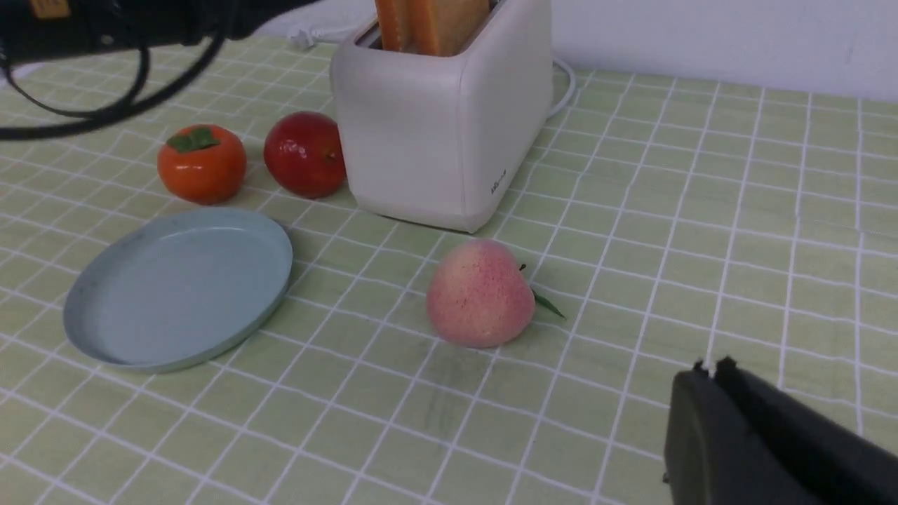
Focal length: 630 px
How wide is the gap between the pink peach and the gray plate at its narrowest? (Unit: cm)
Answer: 13 centimeters
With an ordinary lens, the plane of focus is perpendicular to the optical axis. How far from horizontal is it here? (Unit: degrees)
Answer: 48 deg
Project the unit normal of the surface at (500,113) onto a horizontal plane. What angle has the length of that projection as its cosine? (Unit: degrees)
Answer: 1 deg
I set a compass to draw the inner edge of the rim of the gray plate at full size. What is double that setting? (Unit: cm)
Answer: 18 centimeters
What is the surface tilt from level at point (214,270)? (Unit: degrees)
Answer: 2 deg
